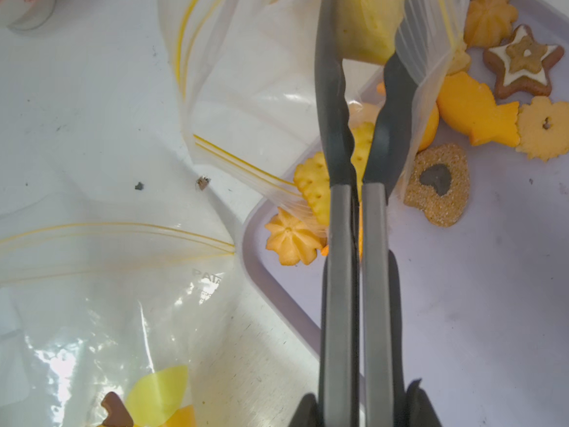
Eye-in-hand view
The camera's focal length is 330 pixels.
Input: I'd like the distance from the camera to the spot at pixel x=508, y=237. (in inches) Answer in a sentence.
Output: Looking through the camera, the spot at pixel x=508, y=237 is about 7.6 in away.
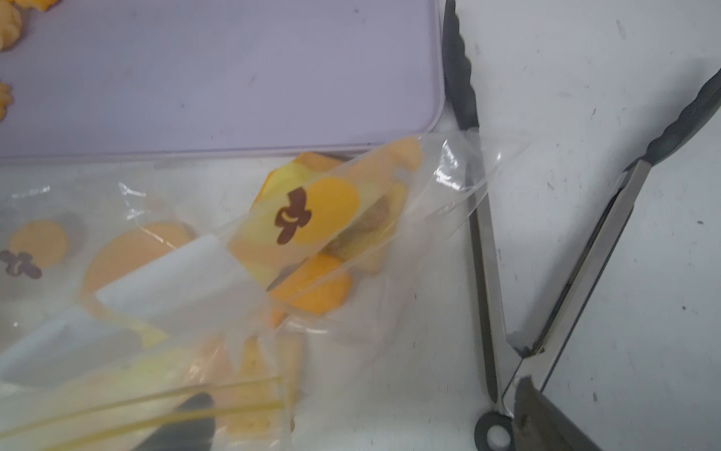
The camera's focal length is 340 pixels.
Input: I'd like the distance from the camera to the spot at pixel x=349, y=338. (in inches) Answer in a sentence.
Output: Looking through the camera, the spot at pixel x=349, y=338 is about 7.5 in away.
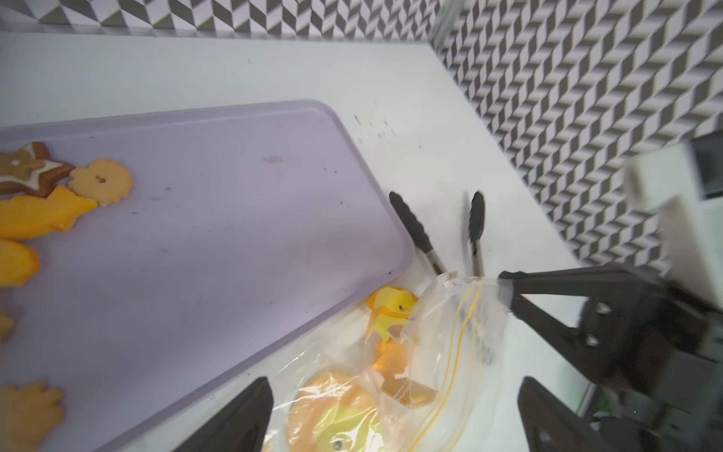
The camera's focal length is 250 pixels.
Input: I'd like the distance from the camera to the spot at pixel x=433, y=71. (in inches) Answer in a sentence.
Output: Looking through the camera, the spot at pixel x=433, y=71 is about 23.0 in away.
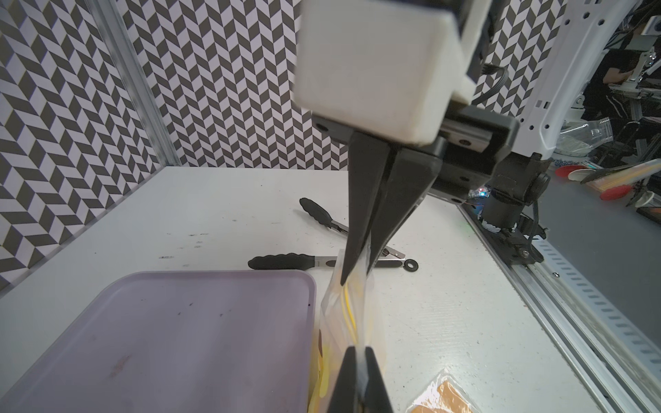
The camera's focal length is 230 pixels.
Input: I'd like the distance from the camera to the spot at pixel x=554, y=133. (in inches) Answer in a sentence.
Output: Looking through the camera, the spot at pixel x=554, y=133 is about 12.8 in away.
